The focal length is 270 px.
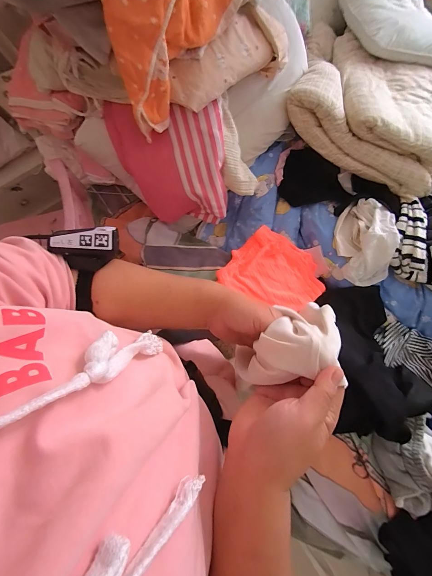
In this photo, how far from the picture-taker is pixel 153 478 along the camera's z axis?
0.207m

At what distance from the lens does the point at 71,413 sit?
174 mm

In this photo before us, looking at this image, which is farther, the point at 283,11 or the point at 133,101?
the point at 283,11

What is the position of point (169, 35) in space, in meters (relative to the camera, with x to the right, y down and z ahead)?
(-0.092, -0.507, 0.508)

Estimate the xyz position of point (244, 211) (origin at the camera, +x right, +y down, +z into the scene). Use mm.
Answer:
(93, -249, 835)

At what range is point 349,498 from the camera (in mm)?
689

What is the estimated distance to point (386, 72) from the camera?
75.8 centimetres

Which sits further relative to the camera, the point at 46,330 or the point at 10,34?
the point at 10,34

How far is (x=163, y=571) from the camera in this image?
171mm

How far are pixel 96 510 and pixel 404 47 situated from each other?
118.4 centimetres

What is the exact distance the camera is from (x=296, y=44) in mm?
679

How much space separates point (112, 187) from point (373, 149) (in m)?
0.816

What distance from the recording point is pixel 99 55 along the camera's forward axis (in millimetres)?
604

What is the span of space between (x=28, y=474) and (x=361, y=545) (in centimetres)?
86.0

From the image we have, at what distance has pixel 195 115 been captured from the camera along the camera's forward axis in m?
0.611

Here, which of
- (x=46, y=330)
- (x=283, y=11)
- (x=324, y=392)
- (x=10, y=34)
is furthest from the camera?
(x=10, y=34)

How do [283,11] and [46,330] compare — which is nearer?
[46,330]

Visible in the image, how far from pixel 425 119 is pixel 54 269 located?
932 millimetres

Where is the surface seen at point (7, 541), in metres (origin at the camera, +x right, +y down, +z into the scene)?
(-0.095, 0.115, 0.141)

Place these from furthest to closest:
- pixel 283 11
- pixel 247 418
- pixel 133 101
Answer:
pixel 283 11 → pixel 133 101 → pixel 247 418

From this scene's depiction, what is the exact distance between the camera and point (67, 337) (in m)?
0.206

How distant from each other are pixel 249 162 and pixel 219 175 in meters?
0.152

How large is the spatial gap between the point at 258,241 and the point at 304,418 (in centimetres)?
61.4
